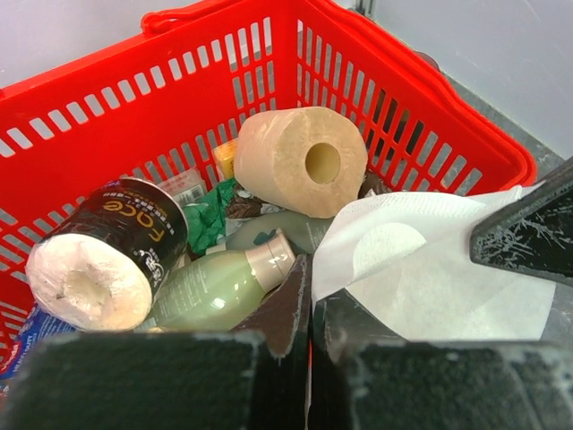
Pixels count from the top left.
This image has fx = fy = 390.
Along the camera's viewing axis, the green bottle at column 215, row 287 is 37.0 cm out.
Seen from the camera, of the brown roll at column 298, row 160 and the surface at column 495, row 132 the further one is the brown roll at column 298, row 160.
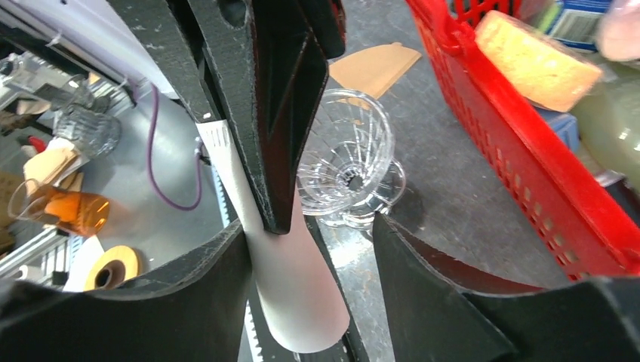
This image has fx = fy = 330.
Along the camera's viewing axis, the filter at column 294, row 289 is 13.6 cm out.
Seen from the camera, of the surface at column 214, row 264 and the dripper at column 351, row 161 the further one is the dripper at column 351, row 161.
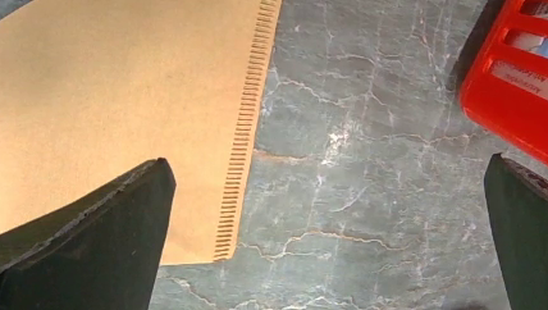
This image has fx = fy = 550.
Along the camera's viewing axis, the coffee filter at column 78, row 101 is 17.7 cm out.
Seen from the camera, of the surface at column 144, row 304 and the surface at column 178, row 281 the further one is the surface at column 178, row 281.
